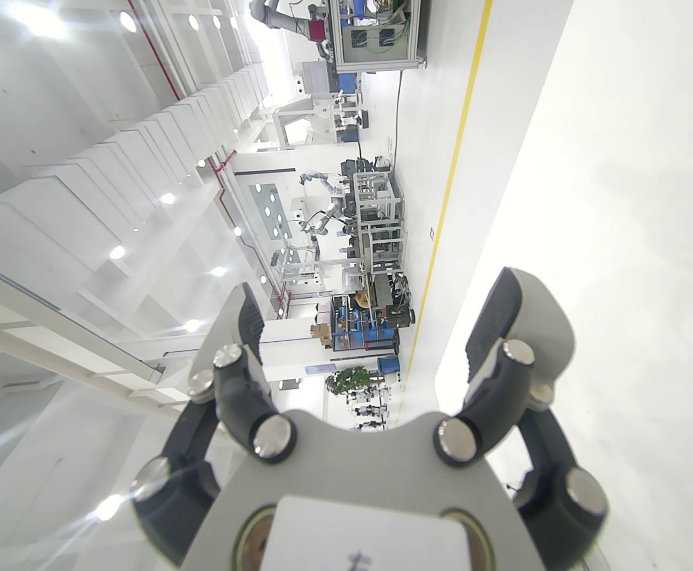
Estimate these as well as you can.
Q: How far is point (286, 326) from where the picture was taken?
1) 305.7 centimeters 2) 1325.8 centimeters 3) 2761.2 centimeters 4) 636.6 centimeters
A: 4) 636.6 centimeters
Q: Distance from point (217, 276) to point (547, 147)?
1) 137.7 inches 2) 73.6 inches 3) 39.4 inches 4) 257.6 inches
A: 4) 257.6 inches
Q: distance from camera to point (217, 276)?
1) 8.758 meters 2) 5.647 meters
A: 2) 5.647 meters
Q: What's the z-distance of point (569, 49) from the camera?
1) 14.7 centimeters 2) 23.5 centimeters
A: 2) 23.5 centimeters
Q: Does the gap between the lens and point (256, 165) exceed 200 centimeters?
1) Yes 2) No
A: 1) Yes
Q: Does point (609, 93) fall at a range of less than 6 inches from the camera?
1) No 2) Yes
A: 1) No
